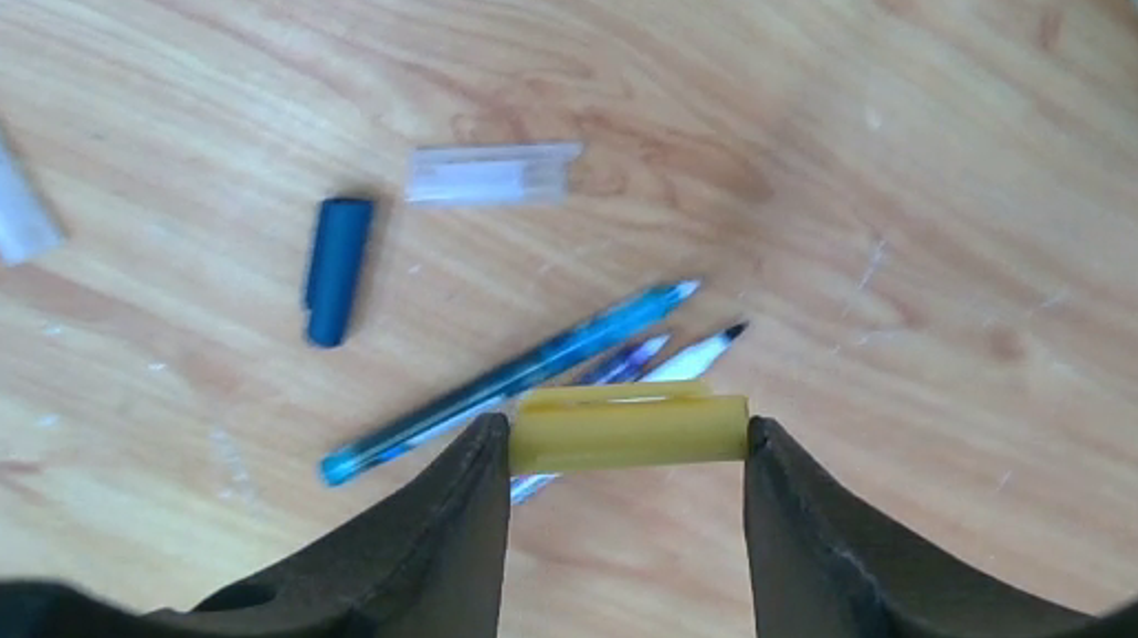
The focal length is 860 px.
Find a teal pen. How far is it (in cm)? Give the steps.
Pixel: (626, 319)
Endpoints: (323, 477), (699, 281)
Apparent size = sqrt((699 - 323)^2 + (477 - 281)^2) = 424 px
Physical size: about 12.1 cm
Distance = focal length * physical size / apparent size = 860 * 12.1 / 424 = 24.5 cm
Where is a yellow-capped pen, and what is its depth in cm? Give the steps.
Pixel: (610, 427)
Endpoints: (511, 433), (747, 418)
Apparent size = sqrt((747 - 511)^2 + (433 - 418)^2) = 236 px
Physical size: about 4.0 cm
Distance = focal length * physical size / apparent size = 860 * 4.0 / 236 = 14.6 cm
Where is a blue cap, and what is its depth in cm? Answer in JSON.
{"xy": [345, 219], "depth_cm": 21.5}
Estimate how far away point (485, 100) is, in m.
0.214
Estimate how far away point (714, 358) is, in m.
0.232
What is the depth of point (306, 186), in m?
0.223
